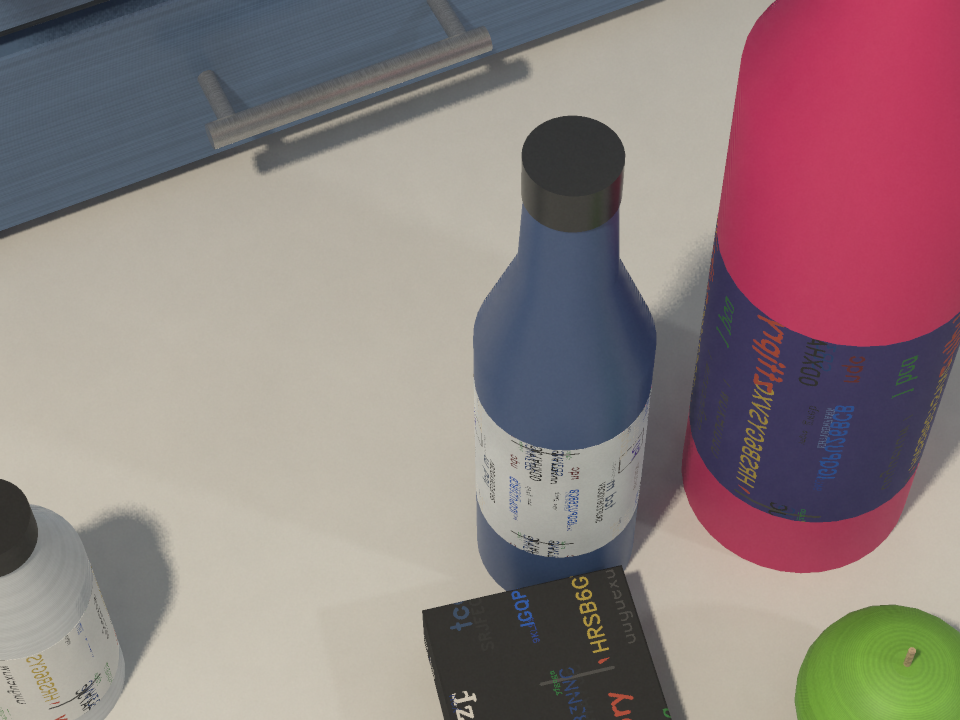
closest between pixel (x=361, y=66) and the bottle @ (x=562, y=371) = bottle @ (x=562, y=371)
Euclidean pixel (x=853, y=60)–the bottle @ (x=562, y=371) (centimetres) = 14
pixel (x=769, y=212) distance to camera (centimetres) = 61
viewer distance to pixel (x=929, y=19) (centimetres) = 55
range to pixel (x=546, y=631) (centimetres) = 72
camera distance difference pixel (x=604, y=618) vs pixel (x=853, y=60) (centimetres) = 17
